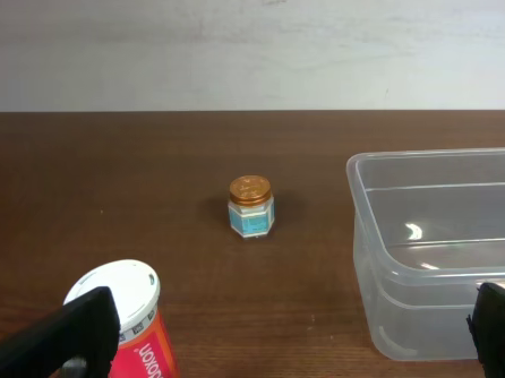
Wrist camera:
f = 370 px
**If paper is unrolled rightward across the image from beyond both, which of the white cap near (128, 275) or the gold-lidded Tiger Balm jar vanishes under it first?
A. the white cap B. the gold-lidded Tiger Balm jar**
A.

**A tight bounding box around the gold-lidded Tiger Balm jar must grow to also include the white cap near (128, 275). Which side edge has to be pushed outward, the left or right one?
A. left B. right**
A.

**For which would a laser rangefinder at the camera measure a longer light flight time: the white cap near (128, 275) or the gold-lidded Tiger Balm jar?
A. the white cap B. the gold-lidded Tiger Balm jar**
B.

